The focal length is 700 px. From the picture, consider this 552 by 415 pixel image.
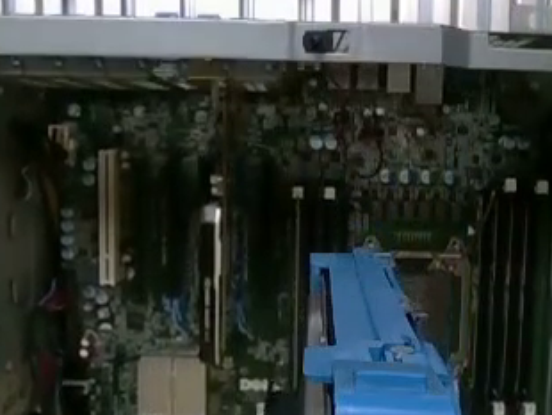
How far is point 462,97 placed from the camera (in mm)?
447

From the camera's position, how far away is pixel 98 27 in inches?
11.71

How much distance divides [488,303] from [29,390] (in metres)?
0.301

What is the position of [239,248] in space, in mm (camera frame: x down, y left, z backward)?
(27, 23, -457)

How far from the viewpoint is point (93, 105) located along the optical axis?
1.490 ft

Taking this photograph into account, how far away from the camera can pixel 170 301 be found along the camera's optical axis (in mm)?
463

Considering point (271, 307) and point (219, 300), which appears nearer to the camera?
point (219, 300)

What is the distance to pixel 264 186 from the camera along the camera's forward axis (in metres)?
0.455

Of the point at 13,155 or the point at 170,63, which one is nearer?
the point at 170,63

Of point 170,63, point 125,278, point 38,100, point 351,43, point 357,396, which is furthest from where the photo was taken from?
point 125,278

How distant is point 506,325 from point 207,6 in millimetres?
291

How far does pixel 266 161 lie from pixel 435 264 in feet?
0.429

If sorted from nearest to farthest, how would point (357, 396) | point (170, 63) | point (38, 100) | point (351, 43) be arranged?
point (357, 396), point (351, 43), point (170, 63), point (38, 100)

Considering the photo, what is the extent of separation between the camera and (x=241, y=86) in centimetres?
42.6

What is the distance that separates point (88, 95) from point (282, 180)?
0.447 feet

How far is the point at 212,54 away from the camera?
0.298 m

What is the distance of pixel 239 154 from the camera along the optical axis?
0.454 meters

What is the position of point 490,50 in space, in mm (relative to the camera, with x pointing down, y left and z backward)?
(-71, -97, -310)

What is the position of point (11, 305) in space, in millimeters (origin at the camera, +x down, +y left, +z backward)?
(56, 151, -405)

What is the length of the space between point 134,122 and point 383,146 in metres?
0.162

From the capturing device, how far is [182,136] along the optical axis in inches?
17.90

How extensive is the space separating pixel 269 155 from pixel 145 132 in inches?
3.22

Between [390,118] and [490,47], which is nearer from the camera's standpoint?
[490,47]
